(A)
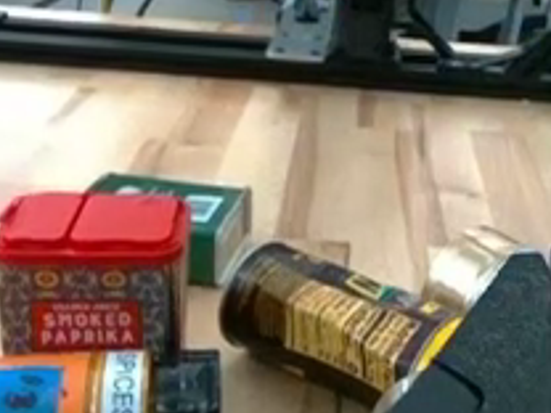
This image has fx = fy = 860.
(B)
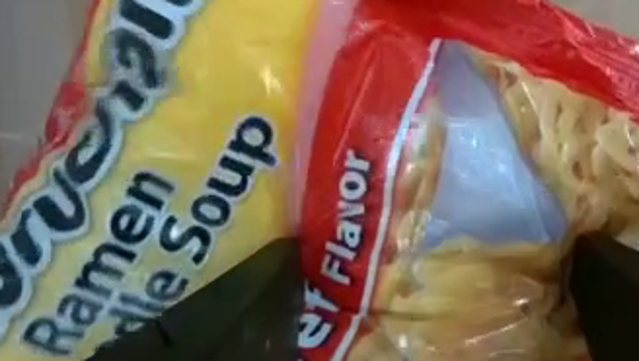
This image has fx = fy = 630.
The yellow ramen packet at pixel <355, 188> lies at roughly 98 mm from the camera.
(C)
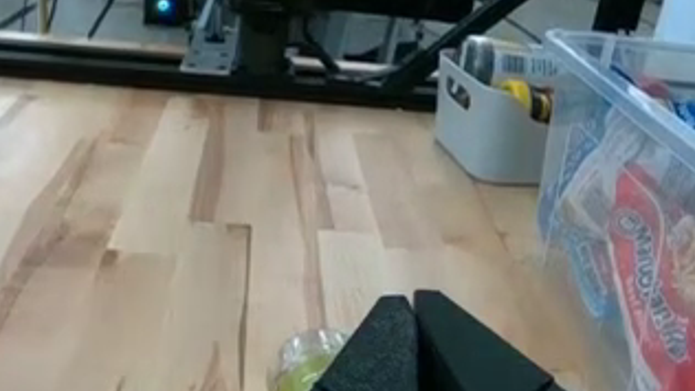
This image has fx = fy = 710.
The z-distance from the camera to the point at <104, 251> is 427 mm.
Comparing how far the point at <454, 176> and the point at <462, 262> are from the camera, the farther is the point at <454, 176>.
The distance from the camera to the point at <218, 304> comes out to 390 mm.
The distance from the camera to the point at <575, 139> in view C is 423 mm.
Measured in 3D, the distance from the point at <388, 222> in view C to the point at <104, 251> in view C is 193 mm.
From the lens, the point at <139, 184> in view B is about 103 mm away.
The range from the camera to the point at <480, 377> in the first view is 70 mm.
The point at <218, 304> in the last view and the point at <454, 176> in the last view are 277 mm apart.
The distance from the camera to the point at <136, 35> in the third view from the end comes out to 810 mm.
